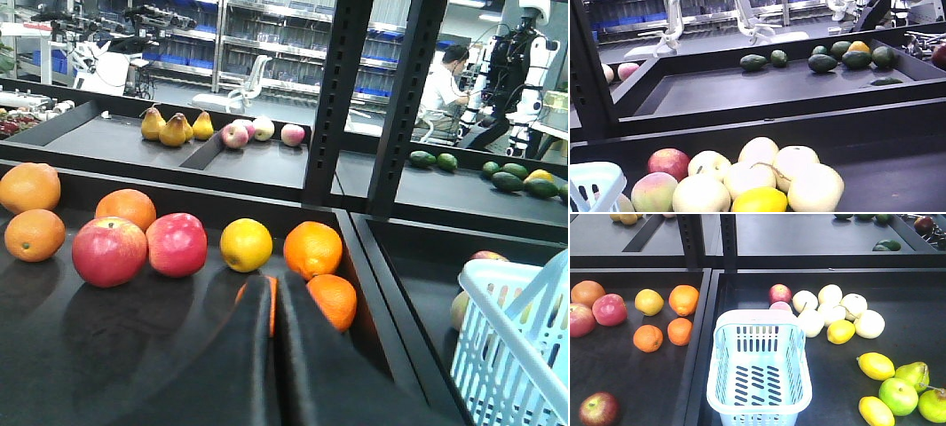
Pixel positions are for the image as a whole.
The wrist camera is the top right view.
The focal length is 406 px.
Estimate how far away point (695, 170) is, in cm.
68.5
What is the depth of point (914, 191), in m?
0.650
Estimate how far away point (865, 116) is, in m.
0.811
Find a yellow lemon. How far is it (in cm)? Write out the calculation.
Location: (759, 210)
Edges: (731, 210), (786, 210)
Size in the image = 786 - 731 = 55 px
Actual size ≈ 8.2 cm
Depth = focal length × actual size / size in the image = 406 × 8.2 / 55 = 60.5 cm
